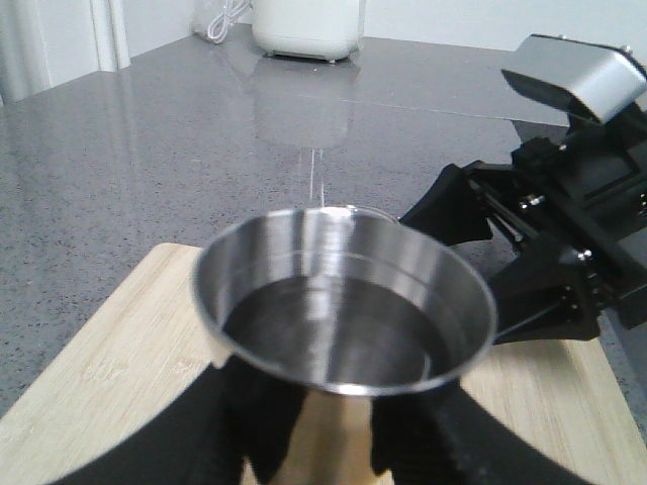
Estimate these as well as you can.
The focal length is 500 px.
Operator: Depth of the surface at (455, 106) from the viewer? Give it in meters. Digits only.
Robot: 0.758
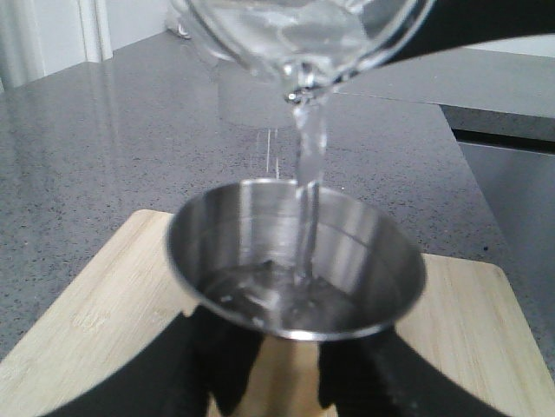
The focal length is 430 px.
Operator: Depth of the surface at (414, 38) from the viewer? Give it in meters. Digits only.
Robot: 0.087
